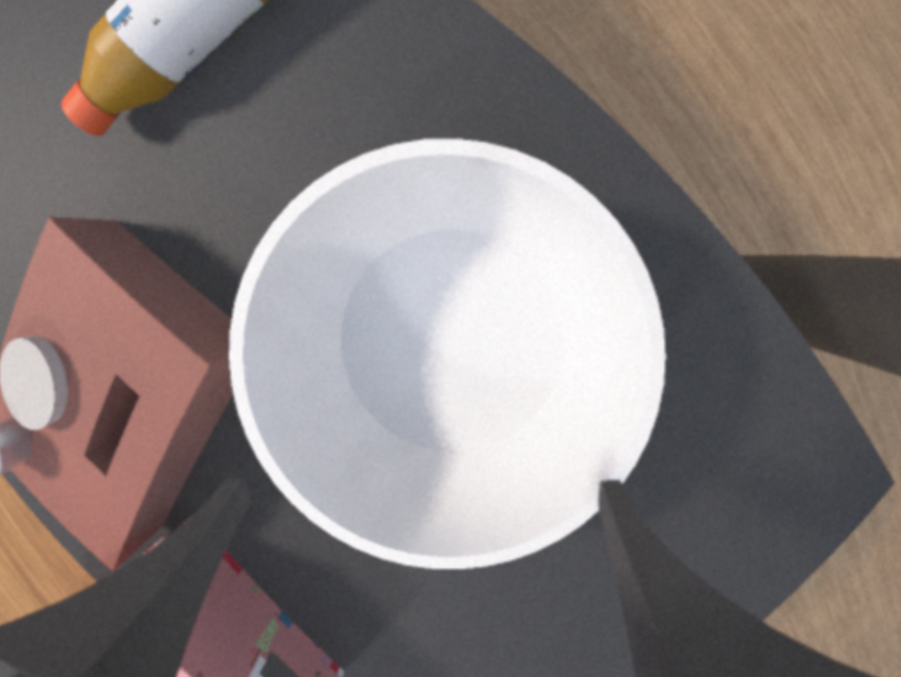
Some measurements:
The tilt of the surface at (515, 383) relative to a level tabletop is 0°.
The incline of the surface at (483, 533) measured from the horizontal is 85°.
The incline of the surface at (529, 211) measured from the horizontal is 66°.
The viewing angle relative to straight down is 9°.
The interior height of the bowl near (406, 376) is 2 inches.
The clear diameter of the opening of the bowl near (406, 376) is 5 inches.
